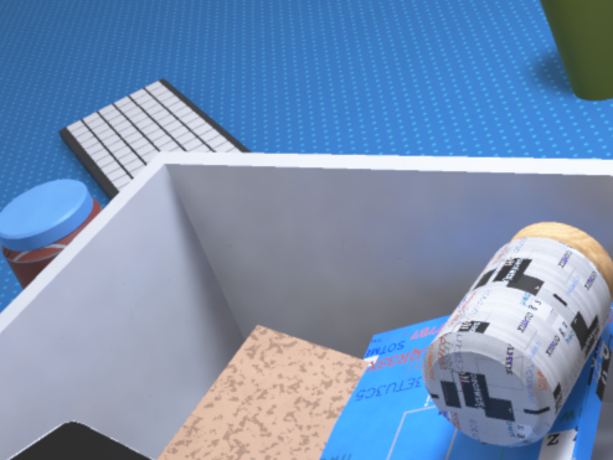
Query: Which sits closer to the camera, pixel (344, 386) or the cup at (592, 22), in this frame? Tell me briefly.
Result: Pixel (344, 386) is the nearer one.
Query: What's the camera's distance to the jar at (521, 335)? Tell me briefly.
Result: The depth is 474 mm.
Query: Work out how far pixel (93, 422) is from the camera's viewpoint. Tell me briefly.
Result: Depth: 683 mm.
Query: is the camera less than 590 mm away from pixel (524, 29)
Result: No.
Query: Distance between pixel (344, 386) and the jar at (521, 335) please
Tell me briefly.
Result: Just about 185 mm.
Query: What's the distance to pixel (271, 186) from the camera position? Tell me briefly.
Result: Roughly 687 mm from the viewpoint.
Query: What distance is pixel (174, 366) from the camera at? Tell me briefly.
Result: Roughly 742 mm from the viewpoint.
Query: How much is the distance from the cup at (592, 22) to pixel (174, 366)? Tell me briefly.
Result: I get 436 mm.
